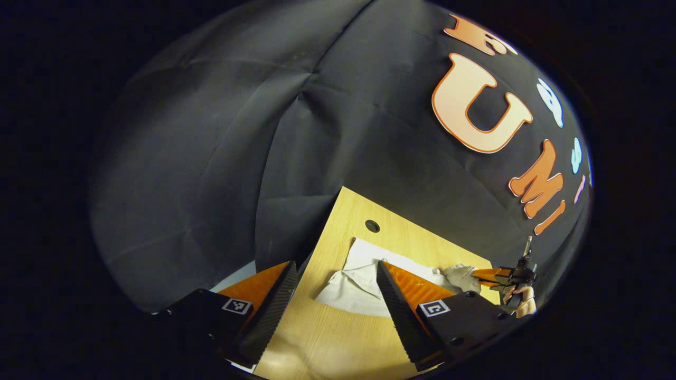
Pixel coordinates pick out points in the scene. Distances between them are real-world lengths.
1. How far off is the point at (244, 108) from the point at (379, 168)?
My estimate is 44.4 centimetres.
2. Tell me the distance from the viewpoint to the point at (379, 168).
Looks like 54.4 centimetres.
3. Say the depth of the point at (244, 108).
Close to 24.7 centimetres.
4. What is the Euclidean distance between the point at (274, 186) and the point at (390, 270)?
Best guess: 41.1 centimetres.
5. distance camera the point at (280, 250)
60.3 centimetres from the camera.
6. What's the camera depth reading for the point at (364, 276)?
Estimated at 35.3 centimetres.
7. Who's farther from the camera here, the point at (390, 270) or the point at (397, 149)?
The point at (397, 149) is the farther one.
